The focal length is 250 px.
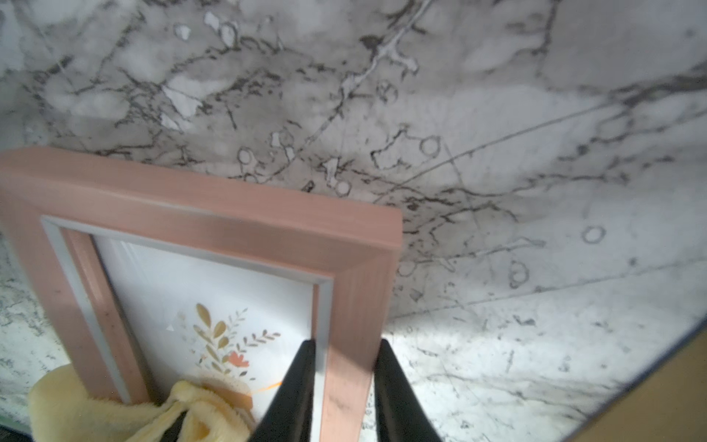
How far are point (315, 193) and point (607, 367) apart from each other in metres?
0.12

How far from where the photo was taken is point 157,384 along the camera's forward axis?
0.465 ft

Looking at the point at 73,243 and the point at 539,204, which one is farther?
the point at 73,243

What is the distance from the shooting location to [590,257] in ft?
0.24

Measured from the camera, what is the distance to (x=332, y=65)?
6.5 cm

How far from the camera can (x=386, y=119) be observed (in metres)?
0.07

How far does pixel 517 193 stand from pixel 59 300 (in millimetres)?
171

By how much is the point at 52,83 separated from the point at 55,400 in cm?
14.2

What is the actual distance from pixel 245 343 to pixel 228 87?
0.10 meters

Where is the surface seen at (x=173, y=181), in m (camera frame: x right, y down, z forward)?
(-0.054, -0.010, 0.078)

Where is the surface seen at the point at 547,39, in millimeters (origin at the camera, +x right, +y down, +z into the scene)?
(45, -37, 55)

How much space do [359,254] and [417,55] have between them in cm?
4.8

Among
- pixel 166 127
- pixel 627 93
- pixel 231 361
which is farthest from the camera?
pixel 231 361

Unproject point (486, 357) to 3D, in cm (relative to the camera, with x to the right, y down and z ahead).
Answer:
(5.4, 5.0, 9.5)

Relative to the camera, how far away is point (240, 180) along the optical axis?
0.08m

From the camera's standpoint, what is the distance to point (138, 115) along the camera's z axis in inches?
3.16

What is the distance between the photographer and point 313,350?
8.5 centimetres

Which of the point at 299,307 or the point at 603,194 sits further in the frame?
the point at 299,307

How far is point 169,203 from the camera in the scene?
7.1 centimetres

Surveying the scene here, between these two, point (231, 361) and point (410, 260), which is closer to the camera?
point (410, 260)

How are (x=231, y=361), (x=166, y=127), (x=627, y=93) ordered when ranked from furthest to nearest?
(x=231, y=361) > (x=166, y=127) > (x=627, y=93)

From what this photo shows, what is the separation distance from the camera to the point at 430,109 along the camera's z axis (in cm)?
6.5
